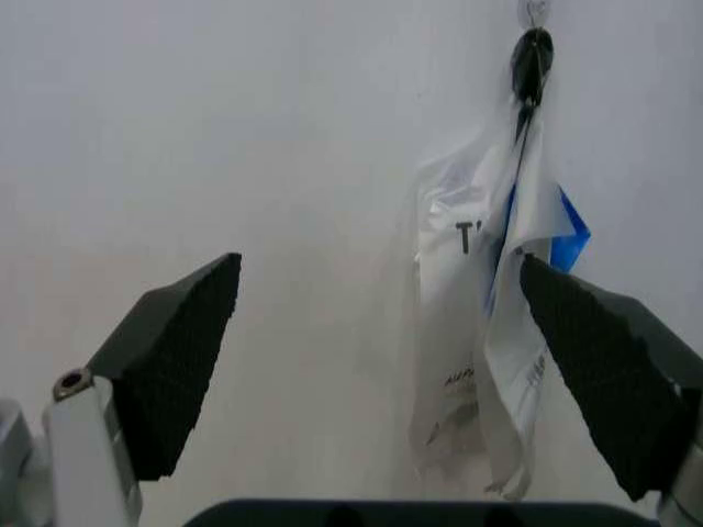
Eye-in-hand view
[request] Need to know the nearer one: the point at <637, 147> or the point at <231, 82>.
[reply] Pretty sure it's the point at <231, 82>.
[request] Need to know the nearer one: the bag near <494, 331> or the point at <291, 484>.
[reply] Pretty sure it's the bag near <494, 331>.
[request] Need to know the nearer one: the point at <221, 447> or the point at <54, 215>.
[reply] Pretty sure it's the point at <54, 215>.
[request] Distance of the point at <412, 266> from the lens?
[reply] Roughly 476 mm.
